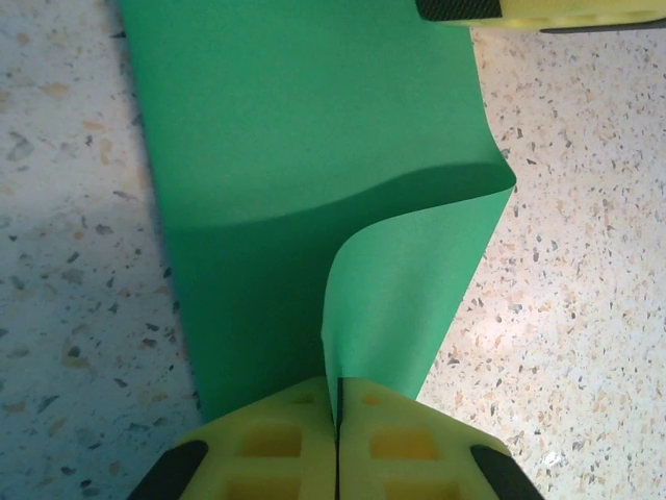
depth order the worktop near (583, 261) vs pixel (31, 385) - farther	worktop near (583, 261)
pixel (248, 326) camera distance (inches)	3.5
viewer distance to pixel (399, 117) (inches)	4.3
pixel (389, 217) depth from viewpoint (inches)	4.1
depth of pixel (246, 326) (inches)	3.5
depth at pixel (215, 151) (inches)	3.4
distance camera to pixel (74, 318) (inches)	3.0
